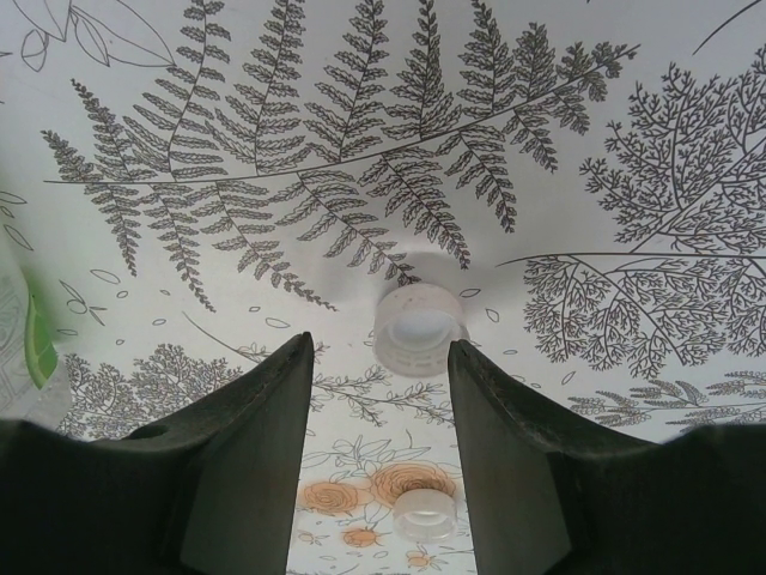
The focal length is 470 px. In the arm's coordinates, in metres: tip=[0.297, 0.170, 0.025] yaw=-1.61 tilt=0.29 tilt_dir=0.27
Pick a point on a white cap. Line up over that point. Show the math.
White cap: pixel (418, 327)
Spot straight below the gripper: (381, 333)
Error right in the picture ≈ 0.012 m
Error up in the picture ≈ 0.001 m
Picture right, in the arm's axes = (cos(yaw), sin(yaw)) = (cos(-1.61), sin(-1.61)) = (-0.039, -0.999)
Picture up, in the arm's axes = (-sin(yaw), cos(yaw)) = (0.999, -0.039)
Move = error right · picture right + error up · picture up = 0.012 · (-0.039, -0.999) + 0.001 · (0.999, -0.039) = (0.001, -0.012) m
Target = tip + move = (0.297, 0.170) + (0.001, -0.012) = (0.298, 0.158) m
Length of the move = √(0.001² + (-0.012)²) = 0.012 m
Already lined up (within 0.02 m)? 0.012 < 0.02, so yes
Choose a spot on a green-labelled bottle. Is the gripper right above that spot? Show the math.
Green-labelled bottle: pixel (30, 336)
Spot straight below the gripper: (381, 333)
Error right in the picture ≈ -0.115 m
Error up in the picture ≈ -0.002 m
Picture right, in the arm's axes = (cos(yaw), sin(yaw)) = (cos(-1.61), sin(-1.61)) = (-0.039, -0.999)
Picture up, in the arm's axes = (-sin(yaw), cos(yaw)) = (0.999, -0.039)
Move = error right · picture right + error up · picture up = -0.115 · (-0.039, -0.999) + (-0.002) · (0.999, -0.039) = (0.002, 0.115) m
Target = tip + move = (0.297, 0.170) + (0.002, 0.115) = (0.299, 0.285) m
Length of the move = √(0.002² + 0.115²) = 0.115 m
Lined up (within 0.02 m)? 0.115 ≥ 0.02, so no
